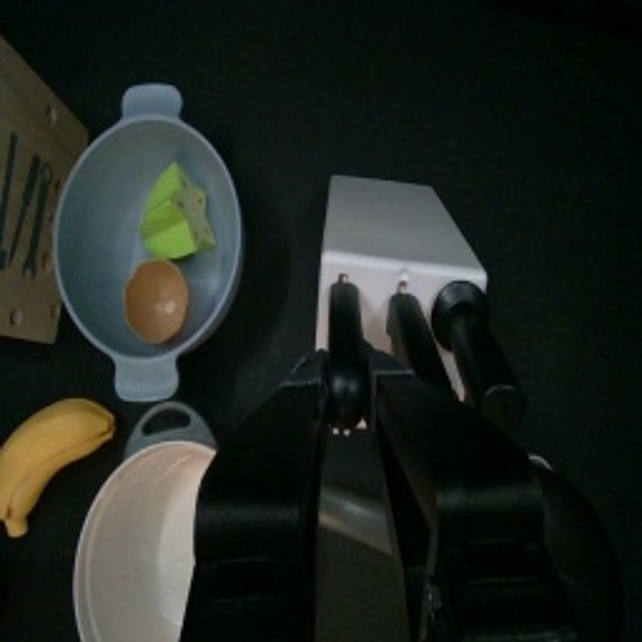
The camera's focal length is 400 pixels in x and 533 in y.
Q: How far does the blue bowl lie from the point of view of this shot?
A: Somewhere near 27.3 cm.
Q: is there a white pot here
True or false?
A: true
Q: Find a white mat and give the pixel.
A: This image doesn't seem to have a white mat in it.
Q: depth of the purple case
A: This image doesn't seem to have a purple case in it.
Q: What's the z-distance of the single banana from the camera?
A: About 26.6 cm from the camera.
